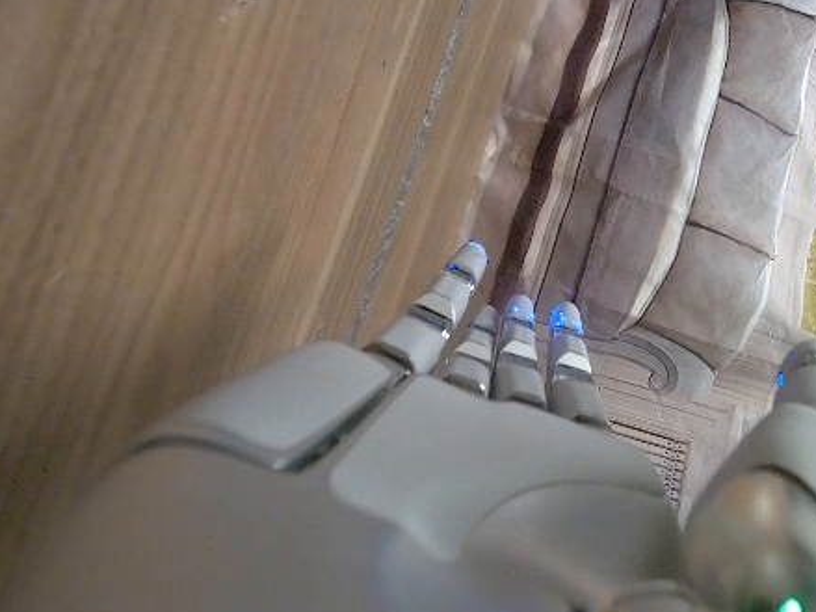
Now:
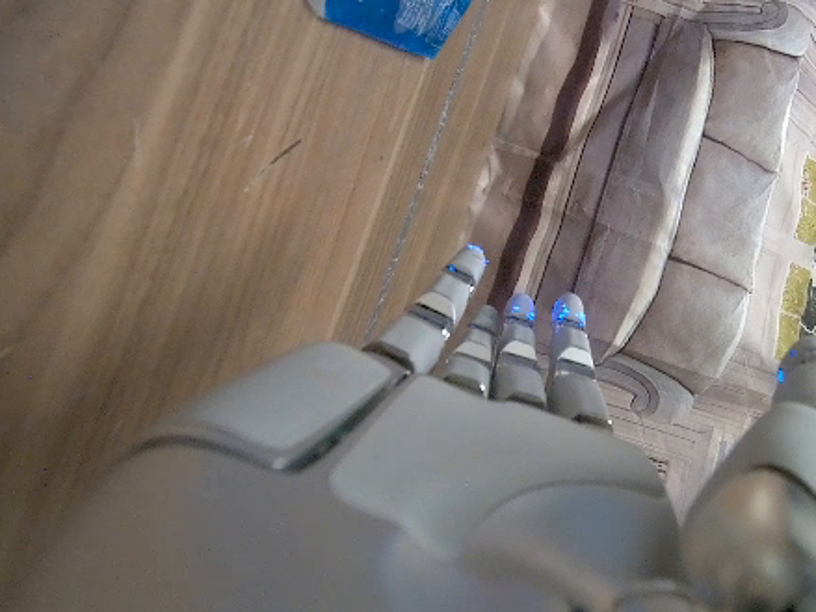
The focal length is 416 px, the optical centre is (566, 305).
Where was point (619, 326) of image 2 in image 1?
[636, 295]
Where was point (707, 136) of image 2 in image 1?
[723, 97]
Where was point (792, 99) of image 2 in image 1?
[811, 60]
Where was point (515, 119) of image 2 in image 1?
[523, 84]
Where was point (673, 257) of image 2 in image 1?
[692, 222]
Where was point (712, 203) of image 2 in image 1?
[731, 167]
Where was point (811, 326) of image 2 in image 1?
out of view
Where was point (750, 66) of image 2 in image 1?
[766, 25]
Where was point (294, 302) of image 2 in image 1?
[286, 204]
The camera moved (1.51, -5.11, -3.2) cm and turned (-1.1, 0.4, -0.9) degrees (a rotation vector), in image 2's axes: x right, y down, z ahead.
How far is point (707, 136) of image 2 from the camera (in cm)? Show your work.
Same point in image 1: (723, 97)
Lens distortion: small, but non-square pixels can throw off triangulation
Depth ≈ 64.0 cm
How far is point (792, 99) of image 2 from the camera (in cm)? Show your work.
Same point in image 1: (811, 60)
Lens distortion: small, but non-square pixels can throw off triangulation
Depth ≈ 68.5 cm
